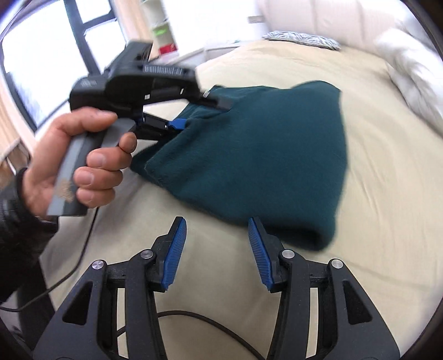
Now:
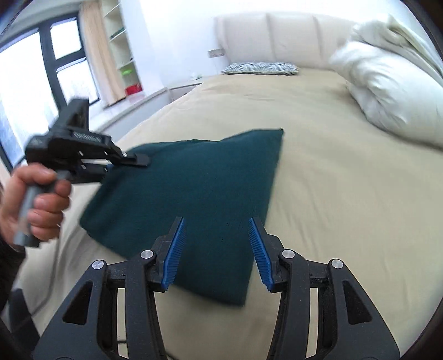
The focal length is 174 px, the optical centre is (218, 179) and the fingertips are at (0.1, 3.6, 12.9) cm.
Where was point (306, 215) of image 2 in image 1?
[365, 172]
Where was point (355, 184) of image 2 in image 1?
[402, 155]
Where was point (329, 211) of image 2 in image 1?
[384, 174]
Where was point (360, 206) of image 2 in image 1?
[407, 176]
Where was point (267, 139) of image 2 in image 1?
[332, 94]
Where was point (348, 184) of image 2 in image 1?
[397, 154]
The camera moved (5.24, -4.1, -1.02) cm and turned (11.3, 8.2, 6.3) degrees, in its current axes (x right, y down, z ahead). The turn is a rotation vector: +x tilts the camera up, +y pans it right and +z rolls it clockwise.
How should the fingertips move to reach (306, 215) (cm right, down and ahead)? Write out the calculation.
In image 1: (365, 172)
Lens distortion: too large to triangulate
Depth by eye ≈ 20.3 cm
Right of the camera ≈ 11.4 cm
Down from the camera ≈ 4.7 cm
From the fingertips = (right, down, depth) − fingertips = (11.4, 4.7, 20.3) − (0.1, 3.6, 12.9) = (11.3, 1.1, 7.4) cm
Between the fingers? no
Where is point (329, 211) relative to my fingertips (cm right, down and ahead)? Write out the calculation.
In image 1: (384, 174)
Lens distortion: too large to triangulate
Depth by eye ≈ 19.7 cm
Right of the camera ≈ 15.1 cm
Down from the camera ≈ 4.3 cm
From the fingertips = (right, down, depth) − fingertips = (15.1, 4.3, 19.7) − (0.1, 3.6, 12.9) = (15.0, 0.7, 6.8) cm
Between the fingers? no
